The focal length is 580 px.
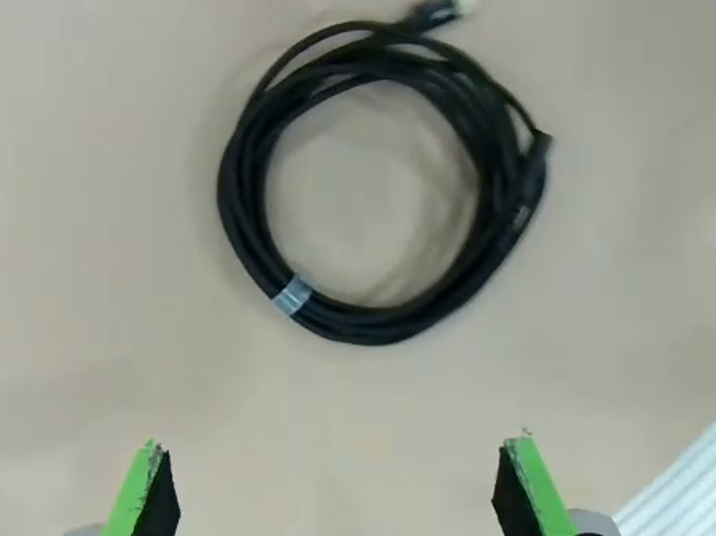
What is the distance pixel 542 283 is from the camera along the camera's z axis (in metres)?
0.29

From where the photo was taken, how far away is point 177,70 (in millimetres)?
242

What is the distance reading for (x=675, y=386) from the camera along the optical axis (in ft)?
1.03

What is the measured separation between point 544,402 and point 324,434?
0.393 feet

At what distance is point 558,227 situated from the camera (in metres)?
0.29

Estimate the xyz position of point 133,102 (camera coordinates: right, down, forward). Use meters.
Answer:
(-0.100, -0.075, 0.240)

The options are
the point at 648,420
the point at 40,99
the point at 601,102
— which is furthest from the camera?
the point at 648,420

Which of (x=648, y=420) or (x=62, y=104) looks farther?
(x=648, y=420)

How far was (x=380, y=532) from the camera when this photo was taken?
0.29 metres

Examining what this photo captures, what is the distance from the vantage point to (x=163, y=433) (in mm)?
258

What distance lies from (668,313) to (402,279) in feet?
0.55

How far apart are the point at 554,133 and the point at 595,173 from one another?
1.26 inches

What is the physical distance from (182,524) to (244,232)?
15.2 centimetres

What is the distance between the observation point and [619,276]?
0.30 metres

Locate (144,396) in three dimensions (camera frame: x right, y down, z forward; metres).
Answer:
(-0.100, 0.060, 0.254)

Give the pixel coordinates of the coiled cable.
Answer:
[378,184]

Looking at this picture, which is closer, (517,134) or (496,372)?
(517,134)

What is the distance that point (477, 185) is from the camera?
0.901 feet
